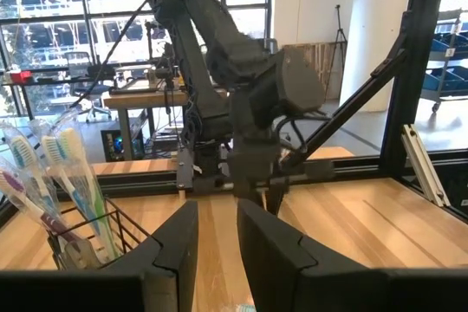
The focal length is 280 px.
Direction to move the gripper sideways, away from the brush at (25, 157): right.
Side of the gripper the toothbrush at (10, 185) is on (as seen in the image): left
